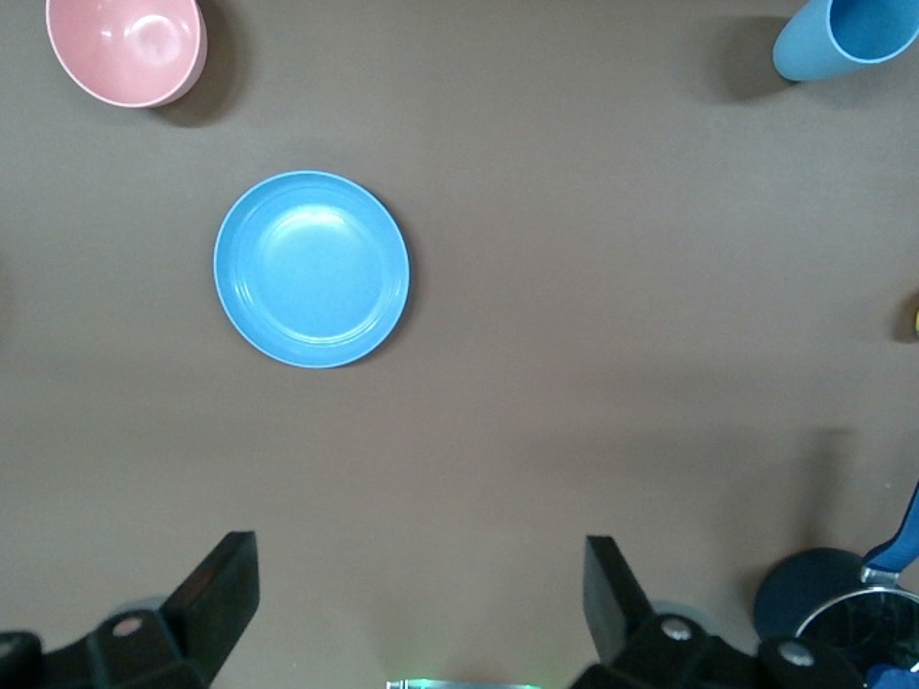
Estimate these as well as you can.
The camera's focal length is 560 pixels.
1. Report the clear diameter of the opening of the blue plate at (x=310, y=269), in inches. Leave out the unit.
7
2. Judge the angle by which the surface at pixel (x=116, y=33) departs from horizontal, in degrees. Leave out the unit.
21
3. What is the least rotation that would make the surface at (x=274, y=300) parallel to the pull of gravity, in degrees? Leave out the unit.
89
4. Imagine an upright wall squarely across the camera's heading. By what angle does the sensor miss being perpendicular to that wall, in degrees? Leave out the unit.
12
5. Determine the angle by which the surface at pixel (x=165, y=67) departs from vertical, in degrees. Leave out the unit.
80
